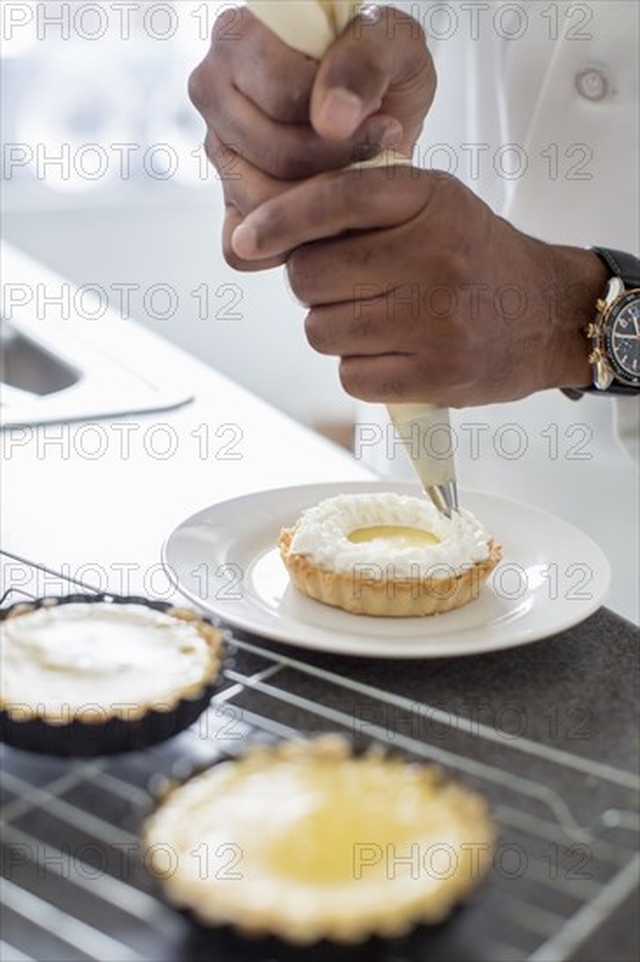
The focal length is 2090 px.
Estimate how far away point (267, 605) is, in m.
0.895
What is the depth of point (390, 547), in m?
0.889
